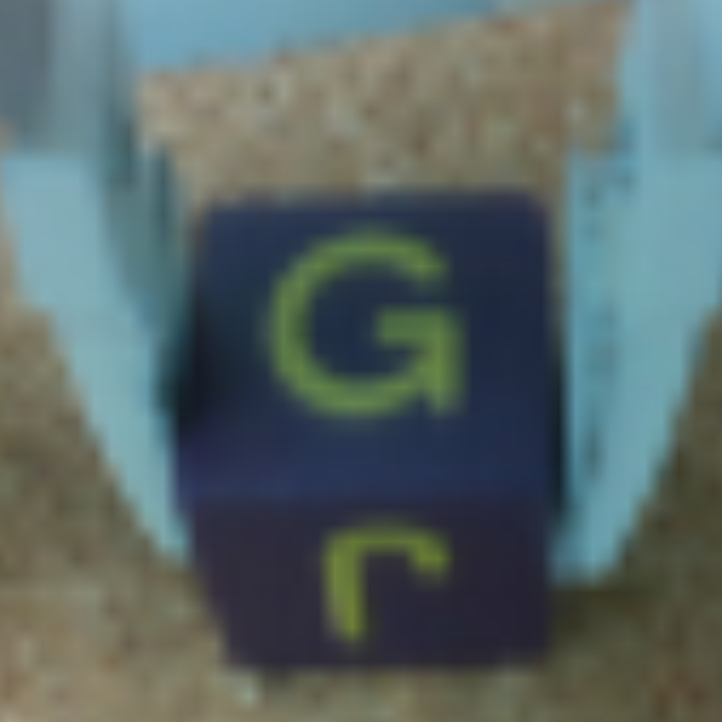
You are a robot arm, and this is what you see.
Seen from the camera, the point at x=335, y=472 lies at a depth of 15.7 centimeters.
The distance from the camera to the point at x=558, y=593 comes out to 19.4 centimeters.
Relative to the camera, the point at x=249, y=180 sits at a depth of 23.5 centimeters.
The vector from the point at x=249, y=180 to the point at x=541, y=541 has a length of 8.5 centimeters.
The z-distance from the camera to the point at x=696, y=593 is 19.2 centimeters.
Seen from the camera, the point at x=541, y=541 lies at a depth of 16.7 centimeters.
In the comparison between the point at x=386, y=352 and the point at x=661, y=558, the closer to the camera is the point at x=386, y=352.
